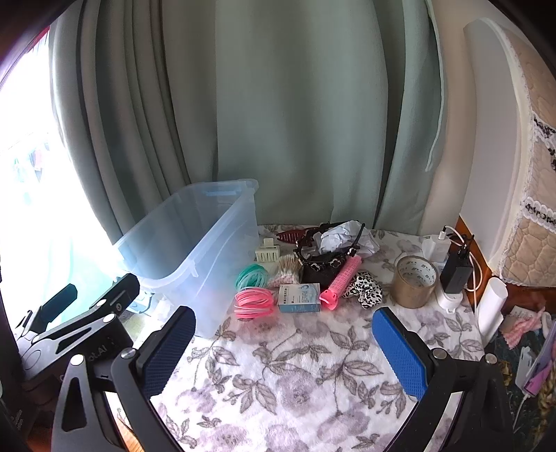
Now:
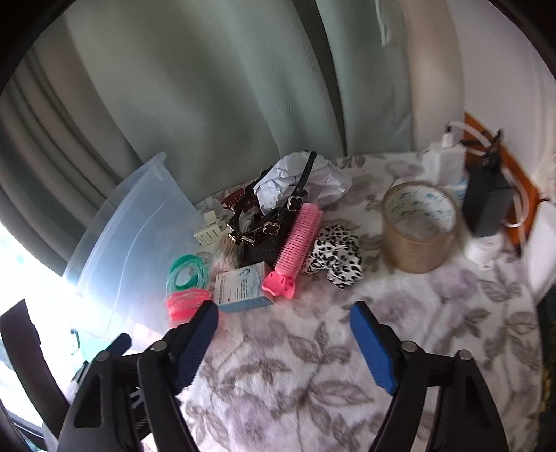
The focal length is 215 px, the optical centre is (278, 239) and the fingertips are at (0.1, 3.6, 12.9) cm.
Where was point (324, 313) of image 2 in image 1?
[353, 321]
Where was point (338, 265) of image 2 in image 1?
[370, 292]
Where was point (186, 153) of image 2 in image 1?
[264, 184]
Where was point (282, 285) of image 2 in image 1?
[334, 299]
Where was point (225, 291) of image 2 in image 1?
[289, 296]
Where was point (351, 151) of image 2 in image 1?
[378, 226]
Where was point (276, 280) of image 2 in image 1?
[329, 295]
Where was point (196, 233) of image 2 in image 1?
[257, 250]
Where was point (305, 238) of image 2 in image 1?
[350, 274]
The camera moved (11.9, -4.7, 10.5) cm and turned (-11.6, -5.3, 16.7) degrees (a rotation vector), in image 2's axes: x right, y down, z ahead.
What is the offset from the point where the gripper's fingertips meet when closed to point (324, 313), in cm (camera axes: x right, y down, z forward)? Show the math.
Same point in image 1: (353, 321)
Lens distortion: too large to triangulate
Estimated depth ≈ 19.1 cm
Right of the camera ≈ 4.3 cm
Down from the camera ≈ 7.0 cm
Offset = (right, down, depth) − fingertips = (4.3, 7.0, 19.1) − (0.1, 3.6, 12.9) = (4.2, 3.4, 6.2) cm
Between the fingers? no
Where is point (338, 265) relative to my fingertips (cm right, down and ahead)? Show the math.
Same point in image 1: (370, 292)
Lens distortion: too large to triangulate
Estimated depth ≈ 20.0 cm
Right of the camera = (x − centre x) × depth ÷ focal length = (338 − 278) × 20.0 ÷ 215 = 5.6 cm
Down from the camera = (y − centre y) × depth ÷ focal length = (265 − 239) × 20.0 ÷ 215 = 2.4 cm
Offset = (right, down, depth) − fingertips = (5.6, 2.4, 20.0) − (0.1, 3.6, 12.9) = (5.5, -1.2, 7.1) cm
Between the fingers? no
